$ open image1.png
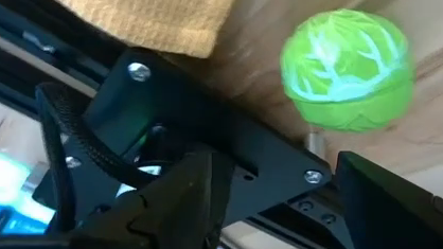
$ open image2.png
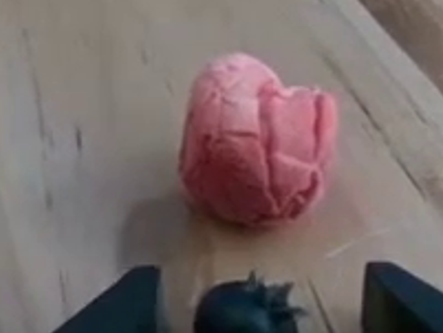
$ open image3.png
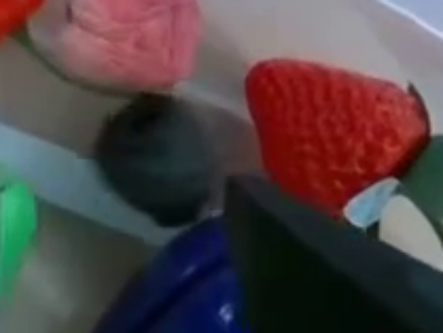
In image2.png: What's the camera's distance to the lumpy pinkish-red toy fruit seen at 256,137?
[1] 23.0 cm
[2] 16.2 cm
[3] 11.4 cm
3
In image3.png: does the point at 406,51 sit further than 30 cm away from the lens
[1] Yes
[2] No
2
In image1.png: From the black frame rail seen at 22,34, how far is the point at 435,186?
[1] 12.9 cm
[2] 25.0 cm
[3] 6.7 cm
2
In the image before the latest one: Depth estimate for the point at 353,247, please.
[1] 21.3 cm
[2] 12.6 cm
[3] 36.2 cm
2
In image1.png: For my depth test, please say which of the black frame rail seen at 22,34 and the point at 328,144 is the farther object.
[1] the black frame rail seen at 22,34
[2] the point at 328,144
2
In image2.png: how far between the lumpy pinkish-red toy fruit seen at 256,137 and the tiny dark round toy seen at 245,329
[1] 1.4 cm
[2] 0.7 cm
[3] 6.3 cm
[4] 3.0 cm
4
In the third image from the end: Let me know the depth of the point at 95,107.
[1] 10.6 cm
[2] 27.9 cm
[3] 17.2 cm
3
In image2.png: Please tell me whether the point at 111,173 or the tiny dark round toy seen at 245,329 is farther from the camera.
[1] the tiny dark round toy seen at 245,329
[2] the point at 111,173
2
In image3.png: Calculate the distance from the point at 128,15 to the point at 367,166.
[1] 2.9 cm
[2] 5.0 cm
2
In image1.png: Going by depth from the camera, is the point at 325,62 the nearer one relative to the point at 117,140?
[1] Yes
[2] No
1
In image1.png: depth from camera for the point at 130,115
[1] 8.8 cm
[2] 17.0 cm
2
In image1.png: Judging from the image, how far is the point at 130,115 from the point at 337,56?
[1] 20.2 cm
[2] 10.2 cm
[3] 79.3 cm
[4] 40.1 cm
2
